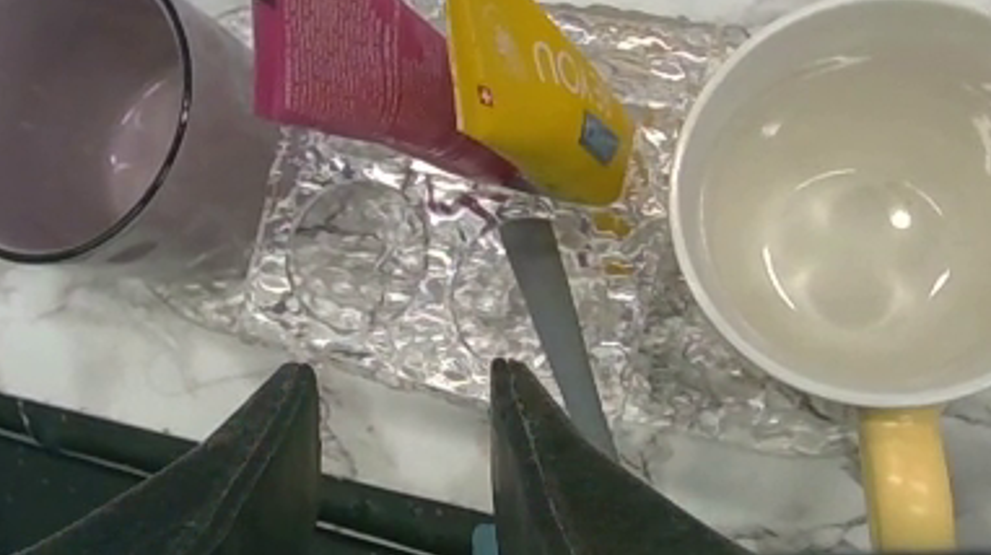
- With image rows numbered from the top starting at zero, is the row number of the yellow toothpaste at column 530, row 94 smaller than that of the cream mug at column 893, row 208?
- yes
- If the picture were mirrored top-to-bottom, would the cream mug at column 893, row 208 then sit nearer the top edge than the yellow toothpaste at column 530, row 94?
- yes
- If the wrist camera rolled 180 degrees about its lens axis, on which side of the cream mug at column 893, row 208 would the yellow toothpaste at column 530, row 94 appear, left or right?
- right
- To line the cream mug at column 893, row 208 up horizontally with the yellow toothpaste at column 530, row 94 in the image, which way should it not slide, right or left?
- right
